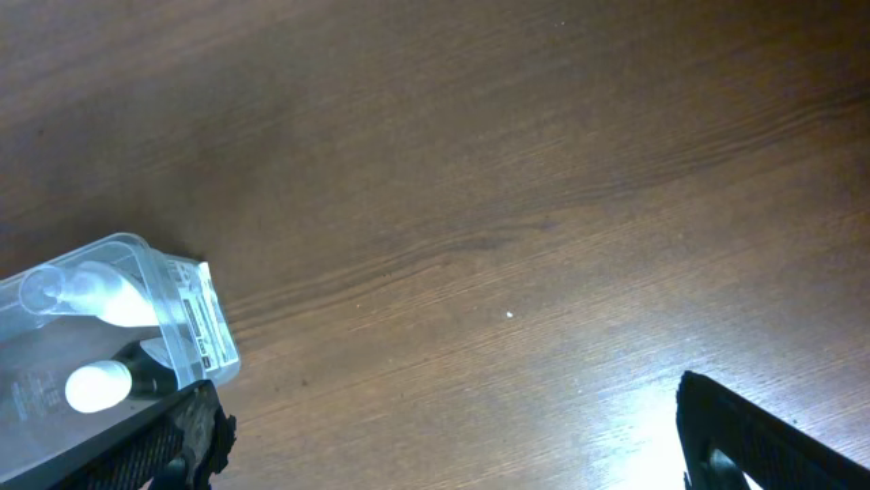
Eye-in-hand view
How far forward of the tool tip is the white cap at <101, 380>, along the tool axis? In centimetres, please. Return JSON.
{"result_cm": 14.8}

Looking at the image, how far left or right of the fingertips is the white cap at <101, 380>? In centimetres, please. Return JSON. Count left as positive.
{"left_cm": 21.5}

